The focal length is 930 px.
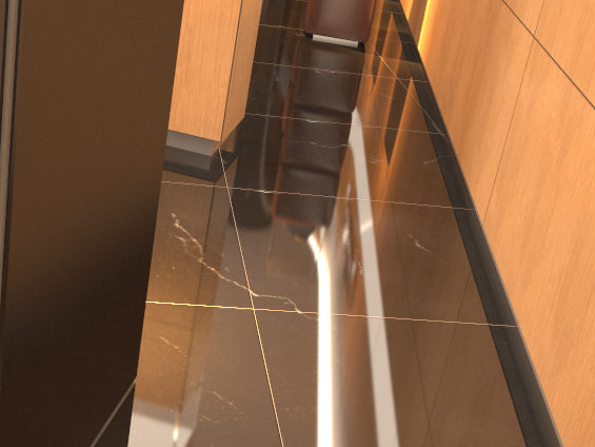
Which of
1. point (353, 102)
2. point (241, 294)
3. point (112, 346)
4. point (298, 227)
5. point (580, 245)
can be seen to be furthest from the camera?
point (353, 102)

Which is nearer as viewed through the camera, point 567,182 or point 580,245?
point 580,245

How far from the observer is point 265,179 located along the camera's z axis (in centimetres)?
430

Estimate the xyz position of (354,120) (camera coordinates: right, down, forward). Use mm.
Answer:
(321, -581, 5263)

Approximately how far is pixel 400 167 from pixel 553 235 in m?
1.74

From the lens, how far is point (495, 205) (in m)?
3.83

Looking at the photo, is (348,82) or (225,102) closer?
(225,102)

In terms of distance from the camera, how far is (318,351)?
3106 mm

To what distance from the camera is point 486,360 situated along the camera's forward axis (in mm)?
3241

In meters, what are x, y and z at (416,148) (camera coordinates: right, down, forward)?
(0.64, -0.41, 5.03)

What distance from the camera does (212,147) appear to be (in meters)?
4.42

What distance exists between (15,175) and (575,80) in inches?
104

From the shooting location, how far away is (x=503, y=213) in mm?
3688

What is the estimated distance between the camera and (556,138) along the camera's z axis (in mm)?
3170

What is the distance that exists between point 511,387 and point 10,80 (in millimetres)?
2680

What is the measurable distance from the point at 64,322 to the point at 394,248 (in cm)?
303

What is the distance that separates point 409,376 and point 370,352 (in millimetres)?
160

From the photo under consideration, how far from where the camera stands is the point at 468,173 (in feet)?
14.5

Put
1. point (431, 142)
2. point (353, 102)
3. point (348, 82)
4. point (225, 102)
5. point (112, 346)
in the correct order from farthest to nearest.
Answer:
1. point (348, 82)
2. point (353, 102)
3. point (431, 142)
4. point (225, 102)
5. point (112, 346)

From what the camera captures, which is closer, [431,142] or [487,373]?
[487,373]

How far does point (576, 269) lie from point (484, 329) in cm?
68

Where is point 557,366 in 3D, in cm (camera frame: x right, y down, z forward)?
(77, 42, 285)

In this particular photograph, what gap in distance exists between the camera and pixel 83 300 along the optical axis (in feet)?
3.16
